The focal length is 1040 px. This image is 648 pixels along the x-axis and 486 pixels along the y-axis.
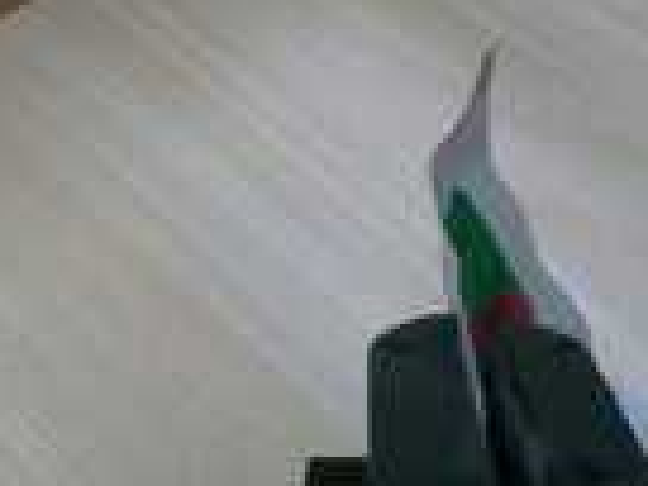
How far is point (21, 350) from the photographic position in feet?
0.555

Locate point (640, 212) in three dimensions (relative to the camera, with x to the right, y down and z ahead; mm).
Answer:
(56, -5, 181)

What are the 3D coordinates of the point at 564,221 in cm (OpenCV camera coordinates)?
(4.2, -0.4, 18.0)

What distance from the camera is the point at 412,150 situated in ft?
0.627

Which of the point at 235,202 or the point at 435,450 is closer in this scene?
the point at 435,450

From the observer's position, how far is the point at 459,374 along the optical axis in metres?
0.095

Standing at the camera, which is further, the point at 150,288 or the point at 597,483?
the point at 150,288

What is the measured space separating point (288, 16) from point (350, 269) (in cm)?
6.3

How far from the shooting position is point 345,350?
0.547 feet

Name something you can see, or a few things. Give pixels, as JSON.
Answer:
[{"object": "white tea packet", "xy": [483, 240]}]

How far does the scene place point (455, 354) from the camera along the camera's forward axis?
100 mm

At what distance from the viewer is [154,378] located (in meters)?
0.165

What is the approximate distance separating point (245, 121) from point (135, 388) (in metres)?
0.058

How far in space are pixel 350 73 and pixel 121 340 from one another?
7.0 centimetres

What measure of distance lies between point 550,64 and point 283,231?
64mm

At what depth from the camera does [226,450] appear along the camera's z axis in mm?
157

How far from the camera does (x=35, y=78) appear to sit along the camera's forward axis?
205mm
